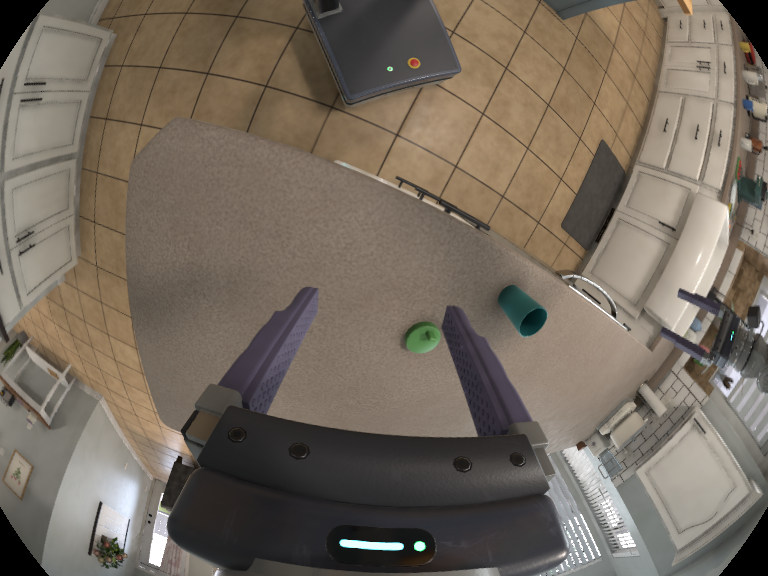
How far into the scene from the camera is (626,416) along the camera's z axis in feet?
3.627

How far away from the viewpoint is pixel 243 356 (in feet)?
0.292

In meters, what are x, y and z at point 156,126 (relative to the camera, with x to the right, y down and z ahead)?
(-1.175, -0.834, 0.831)

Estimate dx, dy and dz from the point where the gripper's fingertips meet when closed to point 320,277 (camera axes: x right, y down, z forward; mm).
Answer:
(-100, -30, 248)

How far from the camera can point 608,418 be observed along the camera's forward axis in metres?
1.181

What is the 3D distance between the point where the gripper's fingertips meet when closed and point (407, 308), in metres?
0.308

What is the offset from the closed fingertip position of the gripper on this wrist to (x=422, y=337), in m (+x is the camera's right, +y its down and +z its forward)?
(0.073, 0.079, 0.319)

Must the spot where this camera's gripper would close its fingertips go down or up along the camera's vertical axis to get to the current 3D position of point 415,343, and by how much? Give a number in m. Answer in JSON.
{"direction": "down", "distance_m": 0.091}

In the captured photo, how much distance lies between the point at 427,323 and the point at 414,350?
0.201ft

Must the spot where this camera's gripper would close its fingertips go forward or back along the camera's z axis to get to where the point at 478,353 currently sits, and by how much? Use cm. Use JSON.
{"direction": "back", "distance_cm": 5.3}

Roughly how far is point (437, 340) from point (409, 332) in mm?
61

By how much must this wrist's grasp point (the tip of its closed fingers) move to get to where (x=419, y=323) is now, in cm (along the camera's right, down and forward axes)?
(6.7, 5.3, 32.1)

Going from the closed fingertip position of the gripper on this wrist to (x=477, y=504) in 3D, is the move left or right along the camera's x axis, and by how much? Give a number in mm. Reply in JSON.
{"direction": "right", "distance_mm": 21}

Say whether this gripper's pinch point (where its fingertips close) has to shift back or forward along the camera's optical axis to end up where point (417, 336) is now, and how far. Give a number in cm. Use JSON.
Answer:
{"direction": "forward", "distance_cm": 31.7}

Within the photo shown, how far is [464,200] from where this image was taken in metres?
1.324

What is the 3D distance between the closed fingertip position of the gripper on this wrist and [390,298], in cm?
28.8

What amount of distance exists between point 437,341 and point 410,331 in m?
0.061

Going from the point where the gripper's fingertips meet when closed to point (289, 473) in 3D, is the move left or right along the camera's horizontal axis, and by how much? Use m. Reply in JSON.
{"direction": "left", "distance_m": 0.018}

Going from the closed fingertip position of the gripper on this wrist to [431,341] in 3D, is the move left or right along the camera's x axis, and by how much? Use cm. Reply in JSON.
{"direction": "right", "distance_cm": 8.7}

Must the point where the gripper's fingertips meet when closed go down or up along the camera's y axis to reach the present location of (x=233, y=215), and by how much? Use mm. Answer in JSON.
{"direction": "up", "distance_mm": 121}
